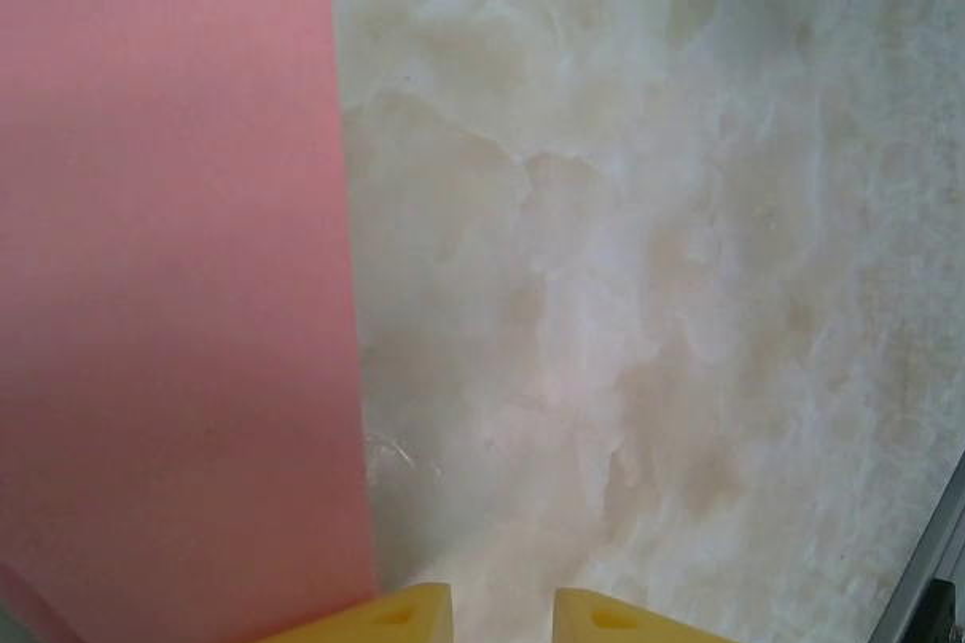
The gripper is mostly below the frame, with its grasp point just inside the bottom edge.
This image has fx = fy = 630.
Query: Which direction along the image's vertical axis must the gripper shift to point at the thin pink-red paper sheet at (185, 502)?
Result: Up.
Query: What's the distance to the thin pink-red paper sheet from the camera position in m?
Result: 0.074 m.
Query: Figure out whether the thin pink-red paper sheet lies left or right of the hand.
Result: Left.
